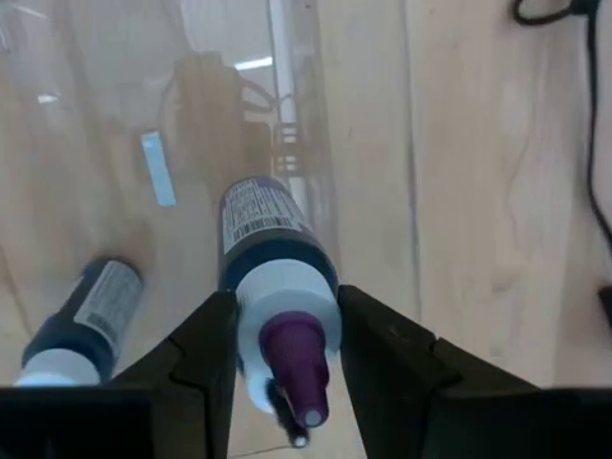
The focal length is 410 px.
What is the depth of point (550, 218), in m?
0.229
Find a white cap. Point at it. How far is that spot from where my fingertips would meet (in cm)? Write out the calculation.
Where the fingertips would meet: pixel (286, 303), depth ≈ 10.9 cm
White cap: pixel (56, 367), depth ≈ 14.0 cm
Ahead = object depth − fingertip depth = 14.0 − 10.9 = 3.1 cm
Right of the fingertips ≈ -7.6 cm
Down from the fingertips ≈ 2.8 cm
Straight-line distance = √(ahead² + right² + down²) = √(3.1² + (-7.6)² + 2.8²) = 8.7 cm
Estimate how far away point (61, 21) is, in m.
0.177
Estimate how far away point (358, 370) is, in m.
0.085
